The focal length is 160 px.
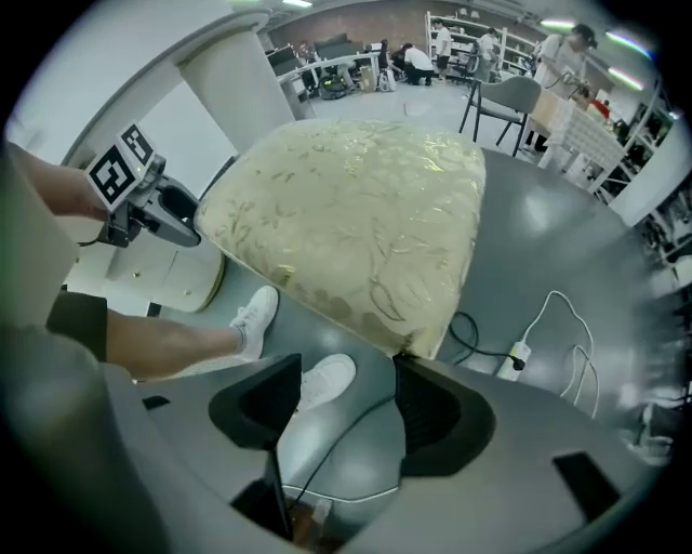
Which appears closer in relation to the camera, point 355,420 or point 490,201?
point 355,420

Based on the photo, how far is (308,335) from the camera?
509 mm

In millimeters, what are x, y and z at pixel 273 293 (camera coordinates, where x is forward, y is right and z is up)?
(551, -270, -60)

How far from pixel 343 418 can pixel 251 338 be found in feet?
1.25

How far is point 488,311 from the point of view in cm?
41.6

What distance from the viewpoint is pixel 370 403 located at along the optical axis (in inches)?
15.64

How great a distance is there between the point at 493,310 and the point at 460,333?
148mm

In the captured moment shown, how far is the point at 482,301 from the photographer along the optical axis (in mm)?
431

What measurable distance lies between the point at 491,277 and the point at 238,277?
101.0 cm

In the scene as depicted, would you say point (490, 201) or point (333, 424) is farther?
point (490, 201)

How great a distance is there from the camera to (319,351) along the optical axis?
0.48 metres

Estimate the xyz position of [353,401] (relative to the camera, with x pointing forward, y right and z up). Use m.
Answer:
(0.408, 0.013, -0.365)

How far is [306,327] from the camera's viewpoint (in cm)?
52.1

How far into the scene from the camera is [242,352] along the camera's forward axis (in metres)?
0.46

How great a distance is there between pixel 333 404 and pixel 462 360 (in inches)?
15.63

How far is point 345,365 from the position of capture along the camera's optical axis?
0.44 m
